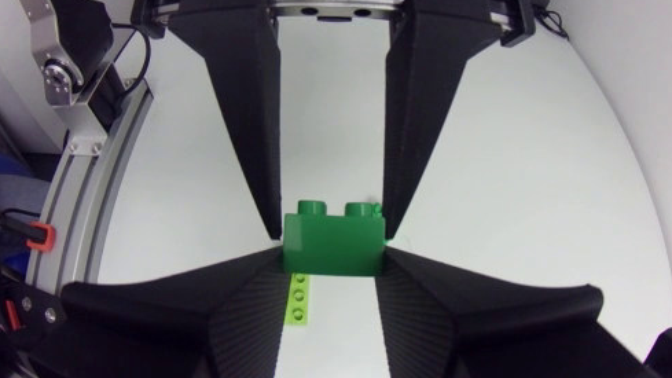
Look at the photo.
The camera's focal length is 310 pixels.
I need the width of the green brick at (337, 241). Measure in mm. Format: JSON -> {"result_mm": 19}
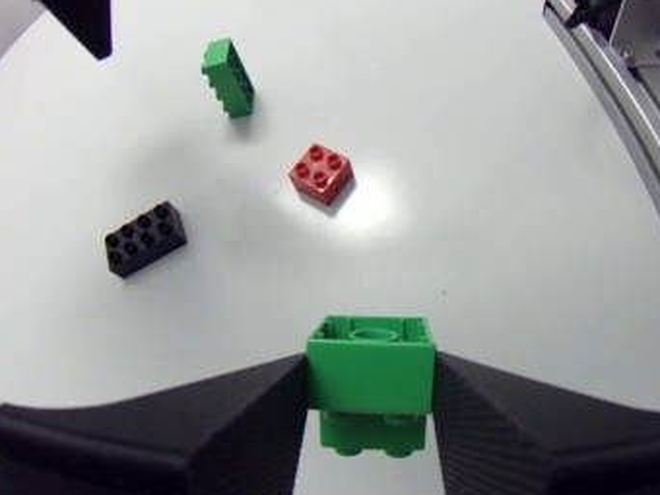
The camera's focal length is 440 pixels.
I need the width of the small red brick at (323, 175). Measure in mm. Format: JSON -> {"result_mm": 39}
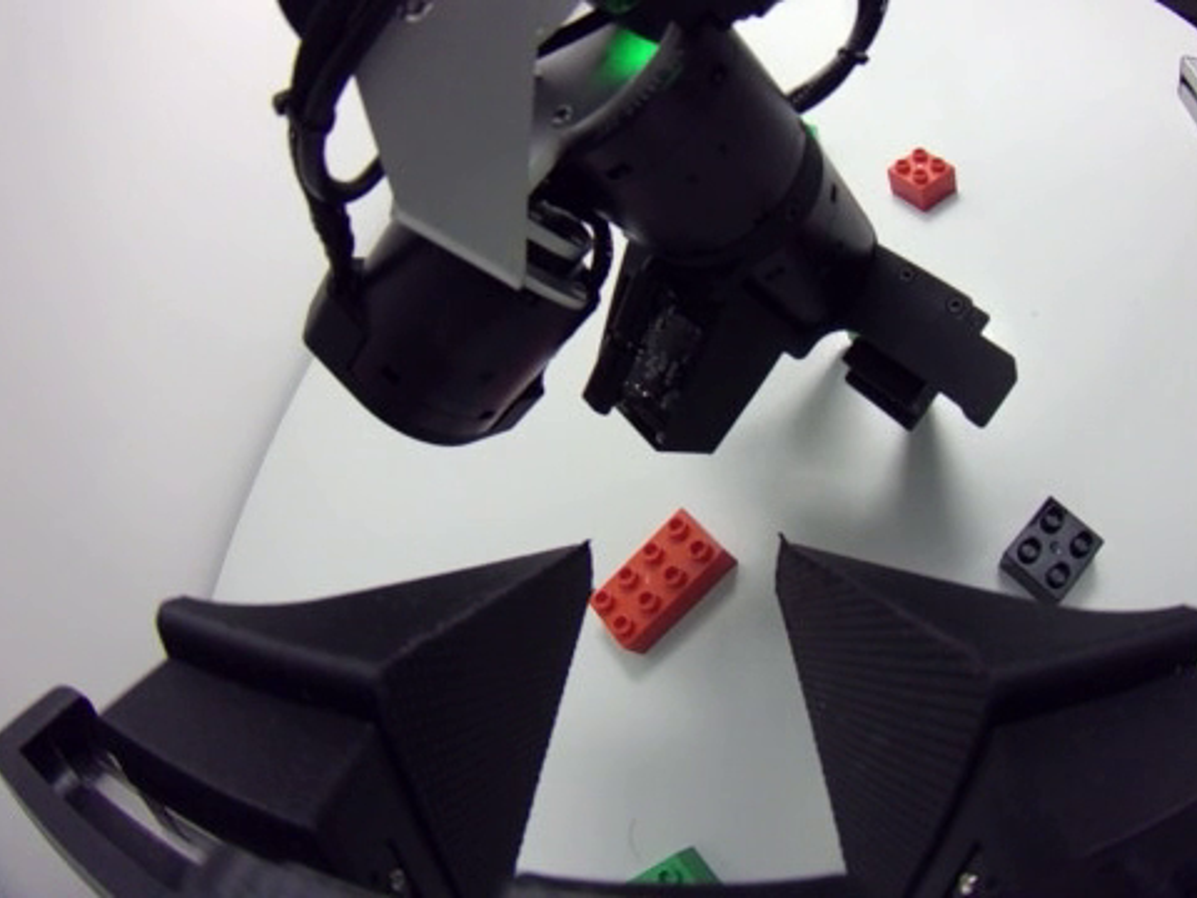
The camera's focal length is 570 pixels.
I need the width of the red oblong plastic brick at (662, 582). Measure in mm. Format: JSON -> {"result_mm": 36}
